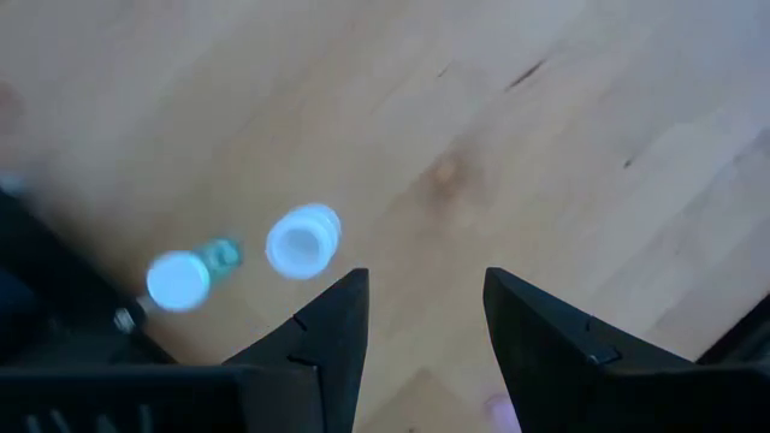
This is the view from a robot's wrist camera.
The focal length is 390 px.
**the round cap at pixel (177, 274), width
Measure in inches. No need to be exact.**
1 inch.

**what depth is the round cap at pixel (177, 274) at
A) 7 inches B) 13 inches**
A)

